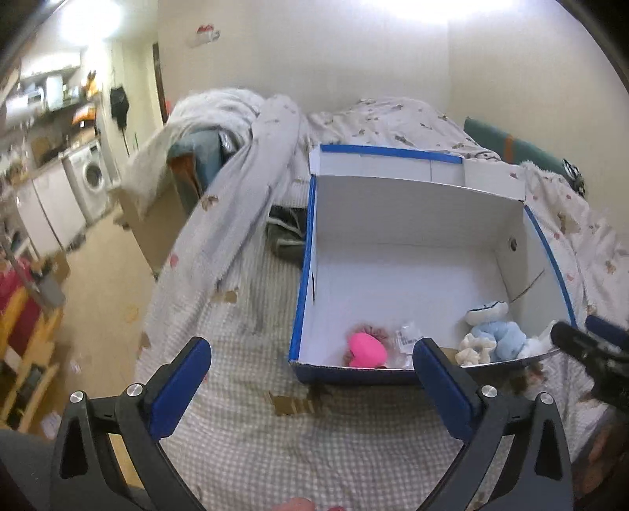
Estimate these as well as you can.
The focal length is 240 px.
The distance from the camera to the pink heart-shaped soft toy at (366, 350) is 24 cm.
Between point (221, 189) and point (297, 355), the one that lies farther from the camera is point (221, 189).
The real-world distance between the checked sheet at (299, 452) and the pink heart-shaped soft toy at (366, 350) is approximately 13 cm.
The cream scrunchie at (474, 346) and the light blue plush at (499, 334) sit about 4 cm from each other.
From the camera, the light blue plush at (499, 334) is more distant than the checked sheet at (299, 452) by 4 cm.
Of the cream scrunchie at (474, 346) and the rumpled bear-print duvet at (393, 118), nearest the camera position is the cream scrunchie.
